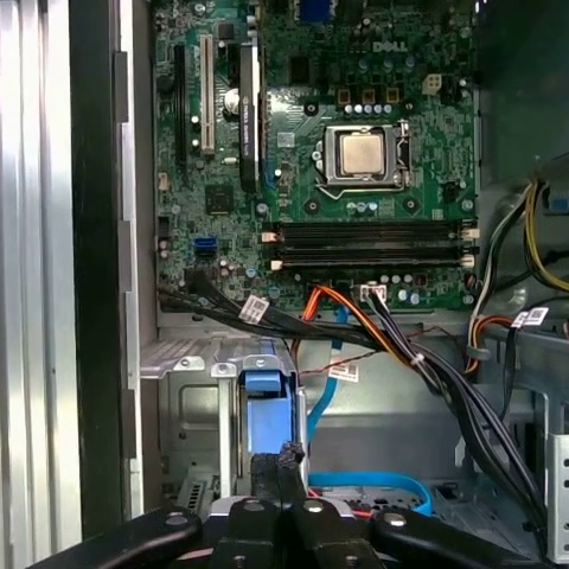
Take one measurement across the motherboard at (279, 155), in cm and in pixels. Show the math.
True size ≈ 24.4 cm
Endpoints: (155, 155), (475, 155)
Apparent size = 475 − 155 = 320 px
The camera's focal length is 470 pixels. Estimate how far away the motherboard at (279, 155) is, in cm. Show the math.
Distance from the camera = focal length × true size / apparent size = 470 × 24.4 / 320 = 35.8 cm
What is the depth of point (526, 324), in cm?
28.6
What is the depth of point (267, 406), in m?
0.22
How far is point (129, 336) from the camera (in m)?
0.21
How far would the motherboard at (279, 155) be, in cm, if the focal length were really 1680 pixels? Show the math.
Distance from the camera = focal length × true size / apparent size = 1680 × 24.4 / 320 = 128.1 cm
